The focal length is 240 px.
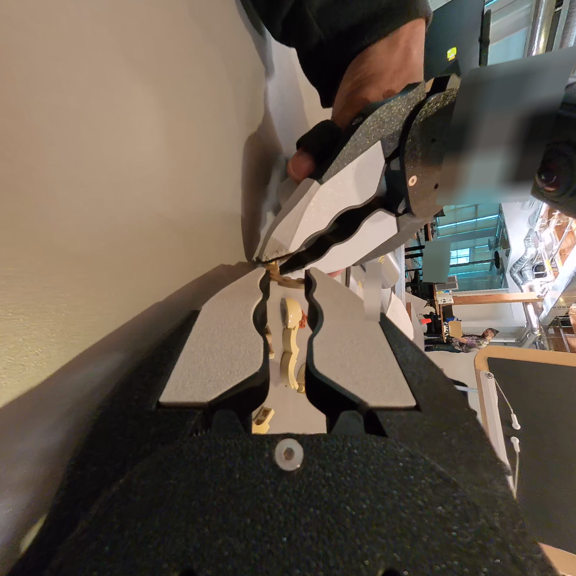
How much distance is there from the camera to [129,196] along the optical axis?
0.330 feet

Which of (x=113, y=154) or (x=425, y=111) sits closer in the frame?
(x=113, y=154)

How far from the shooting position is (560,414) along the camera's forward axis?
43.7cm

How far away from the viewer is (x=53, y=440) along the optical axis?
0.247 feet

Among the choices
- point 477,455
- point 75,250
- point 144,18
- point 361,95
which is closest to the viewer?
point 477,455

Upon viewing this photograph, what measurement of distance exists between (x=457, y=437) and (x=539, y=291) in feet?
23.38

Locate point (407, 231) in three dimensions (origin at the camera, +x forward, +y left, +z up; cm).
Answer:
(17.6, -8.7, 4.1)

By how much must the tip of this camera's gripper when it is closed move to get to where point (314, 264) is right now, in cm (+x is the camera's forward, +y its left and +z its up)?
(1.2, -1.7, 0.6)

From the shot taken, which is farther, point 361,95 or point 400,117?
point 361,95

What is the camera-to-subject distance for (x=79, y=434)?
0.264 ft

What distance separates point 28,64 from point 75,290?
7.5 centimetres

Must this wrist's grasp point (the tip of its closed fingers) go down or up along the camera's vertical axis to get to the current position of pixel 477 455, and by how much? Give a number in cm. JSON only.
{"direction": "down", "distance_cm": 4.7}

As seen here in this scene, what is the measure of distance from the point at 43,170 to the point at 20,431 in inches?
3.18

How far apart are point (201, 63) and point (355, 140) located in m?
0.10

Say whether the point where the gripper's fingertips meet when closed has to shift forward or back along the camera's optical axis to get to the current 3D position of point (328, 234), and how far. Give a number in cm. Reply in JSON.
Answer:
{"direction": "forward", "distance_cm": 2.0}

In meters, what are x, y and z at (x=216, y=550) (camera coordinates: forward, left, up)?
(0.038, 0.011, -0.042)

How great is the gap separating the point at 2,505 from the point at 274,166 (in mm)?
214

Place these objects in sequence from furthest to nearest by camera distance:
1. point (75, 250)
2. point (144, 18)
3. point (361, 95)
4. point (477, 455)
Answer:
1. point (361, 95)
2. point (144, 18)
3. point (75, 250)
4. point (477, 455)

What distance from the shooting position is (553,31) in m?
3.88

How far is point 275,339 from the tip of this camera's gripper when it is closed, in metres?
0.06

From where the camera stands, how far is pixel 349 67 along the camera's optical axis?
6.51 inches

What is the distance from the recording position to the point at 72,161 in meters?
0.09

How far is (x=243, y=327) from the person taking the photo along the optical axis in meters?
0.09

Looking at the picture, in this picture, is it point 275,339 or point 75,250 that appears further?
point 275,339

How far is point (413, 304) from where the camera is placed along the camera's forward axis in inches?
159.64

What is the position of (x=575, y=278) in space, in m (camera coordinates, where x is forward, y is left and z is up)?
(3.684, -4.388, 0.139)

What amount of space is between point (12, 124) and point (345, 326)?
0.408 ft
